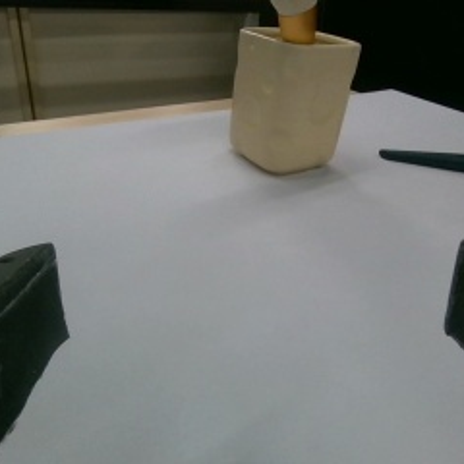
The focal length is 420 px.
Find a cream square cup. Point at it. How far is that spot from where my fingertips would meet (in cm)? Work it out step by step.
Where the fingertips would meet: pixel (248, 260), depth ≈ 11.4 cm
Cream square cup: pixel (292, 97), depth ≈ 32.8 cm
Forward = object depth - fingertip depth = 32.8 - 11.4 = 21.4 cm
Right of the fingertips ≈ 5.3 cm
Down from the fingertips ≈ -11.3 cm
Distance = √(forward² + right² + down²) = √(21.4² + 5.3² + (-11.3)²) = 24.8 cm
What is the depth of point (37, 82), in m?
1.391
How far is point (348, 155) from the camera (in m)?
0.427
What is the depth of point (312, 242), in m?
0.287
